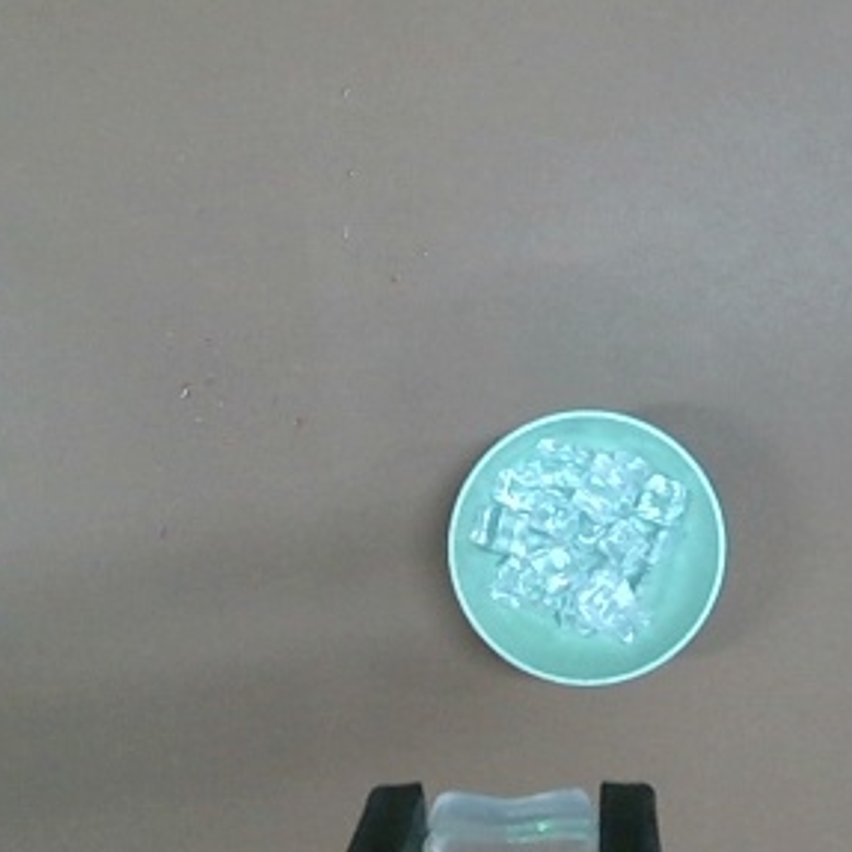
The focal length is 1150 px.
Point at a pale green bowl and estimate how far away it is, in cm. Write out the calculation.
Position in the image: (681, 589)
Endpoints: (449, 547), (725, 547)
Apparent span = 725 − 449 = 276 px
Physical span ≈ 13.8 cm
Distance from the camera = focal length × physical span ÷ apparent span = 1150 × 13.8 ÷ 276 = 57.5 cm
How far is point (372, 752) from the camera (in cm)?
61.8
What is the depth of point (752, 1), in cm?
59.6
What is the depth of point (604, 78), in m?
0.598
